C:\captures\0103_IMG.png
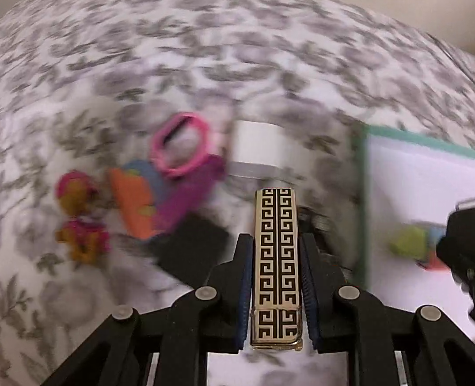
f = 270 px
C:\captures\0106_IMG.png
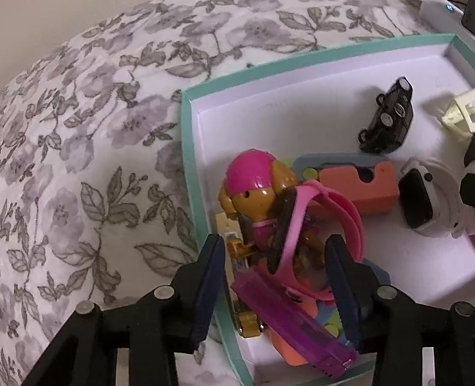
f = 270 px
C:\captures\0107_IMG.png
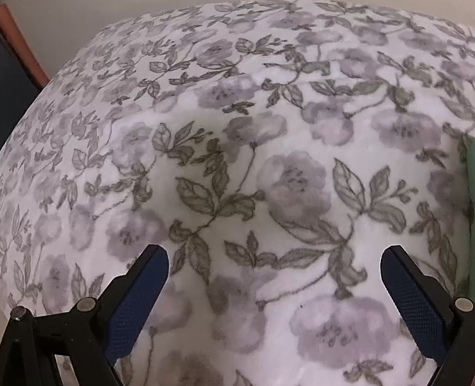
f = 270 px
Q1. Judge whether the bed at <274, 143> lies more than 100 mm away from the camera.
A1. yes

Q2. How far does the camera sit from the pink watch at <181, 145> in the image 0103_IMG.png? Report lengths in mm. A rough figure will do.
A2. 251 mm or so.

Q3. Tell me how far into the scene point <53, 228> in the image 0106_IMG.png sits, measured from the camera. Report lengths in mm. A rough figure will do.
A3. Somewhere near 234 mm.

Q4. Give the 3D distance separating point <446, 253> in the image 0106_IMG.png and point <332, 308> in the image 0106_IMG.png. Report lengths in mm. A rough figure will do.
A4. Around 94 mm, point to point.

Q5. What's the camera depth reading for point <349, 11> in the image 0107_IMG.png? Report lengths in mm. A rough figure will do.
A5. Looks like 348 mm.

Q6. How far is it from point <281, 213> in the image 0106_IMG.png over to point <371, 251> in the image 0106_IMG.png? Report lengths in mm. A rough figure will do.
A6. Around 71 mm, point to point.

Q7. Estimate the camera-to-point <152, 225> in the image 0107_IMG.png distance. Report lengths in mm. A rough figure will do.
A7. Roughly 254 mm from the viewpoint.

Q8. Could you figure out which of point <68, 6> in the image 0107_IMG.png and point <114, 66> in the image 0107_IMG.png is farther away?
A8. Point <68, 6> in the image 0107_IMG.png is further away.

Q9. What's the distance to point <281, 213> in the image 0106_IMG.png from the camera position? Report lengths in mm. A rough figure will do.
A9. Close to 149 mm.

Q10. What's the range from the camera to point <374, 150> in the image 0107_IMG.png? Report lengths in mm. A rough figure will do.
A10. Point <374, 150> in the image 0107_IMG.png sits about 226 mm away.

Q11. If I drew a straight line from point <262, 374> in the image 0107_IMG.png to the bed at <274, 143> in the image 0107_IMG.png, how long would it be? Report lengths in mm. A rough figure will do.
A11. Roughly 206 mm.

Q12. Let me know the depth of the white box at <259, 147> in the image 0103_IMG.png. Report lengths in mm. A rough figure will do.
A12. Its depth is about 222 mm.

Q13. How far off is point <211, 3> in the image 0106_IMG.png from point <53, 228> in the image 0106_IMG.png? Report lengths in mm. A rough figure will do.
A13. Somewhere around 353 mm.

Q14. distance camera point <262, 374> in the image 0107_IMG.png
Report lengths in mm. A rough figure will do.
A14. Somewhere near 169 mm.

